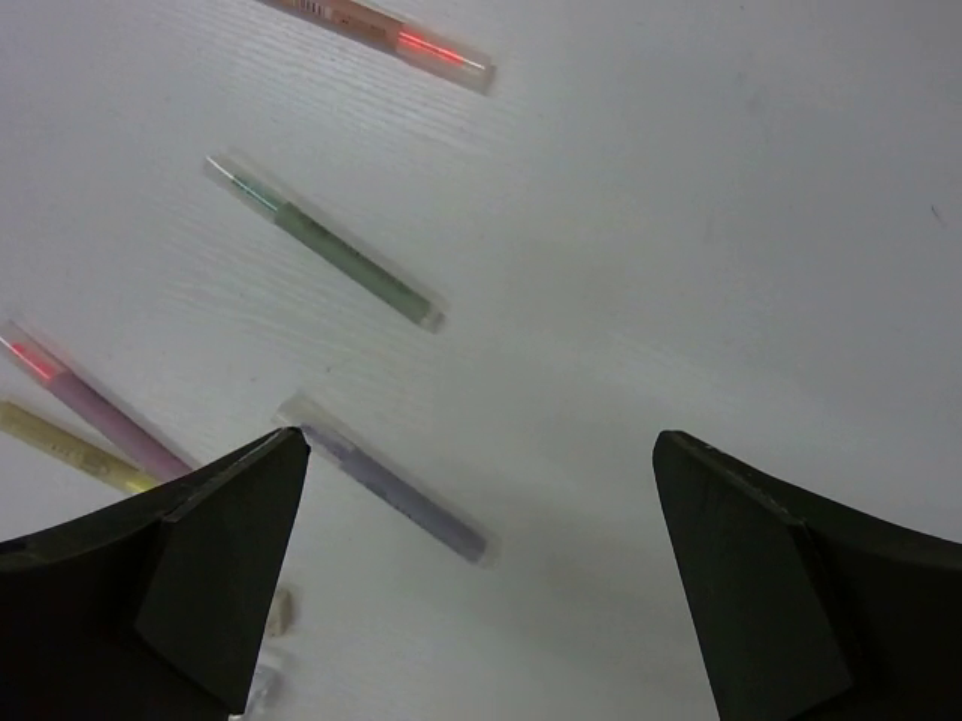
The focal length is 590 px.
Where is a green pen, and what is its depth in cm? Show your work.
Location: (268, 202)
Edge pixels: (207, 158), (440, 323)
Apparent size = √((440 - 207)² + (323 - 158)²) = 286 px
Physical size ≈ 12.5 cm
Distance from the camera = focal length × physical size / apparent size = 590 × 12.5 / 286 = 25.8 cm
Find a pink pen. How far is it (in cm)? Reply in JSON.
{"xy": [32, 356], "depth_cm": 27.6}
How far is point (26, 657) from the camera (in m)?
0.061
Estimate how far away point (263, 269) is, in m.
0.262
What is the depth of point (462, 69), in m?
0.243
